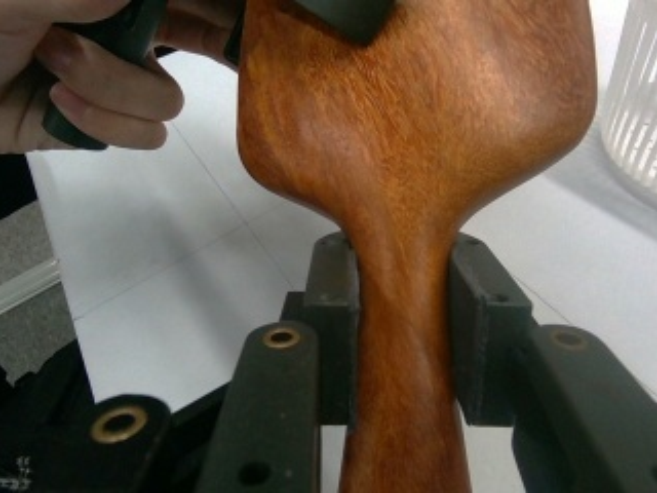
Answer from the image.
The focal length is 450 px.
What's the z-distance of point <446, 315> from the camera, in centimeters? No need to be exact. 8 cm or so.
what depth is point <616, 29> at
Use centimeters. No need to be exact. I'd say 34 cm.
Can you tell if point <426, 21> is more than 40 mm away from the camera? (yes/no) Yes.
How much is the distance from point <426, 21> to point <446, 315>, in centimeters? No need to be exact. I'd say 5 cm.
